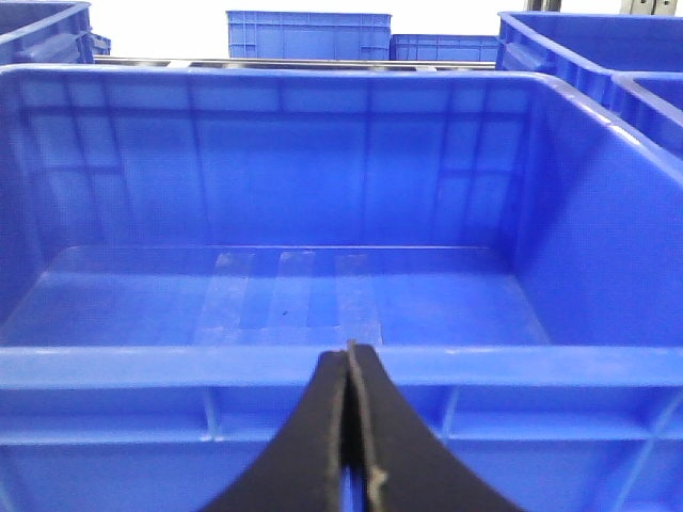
please estimate depth for the box at (321, 364)
Answer in m. No need to be exact. 0.10 m.
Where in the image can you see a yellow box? I can't spot any yellow box.
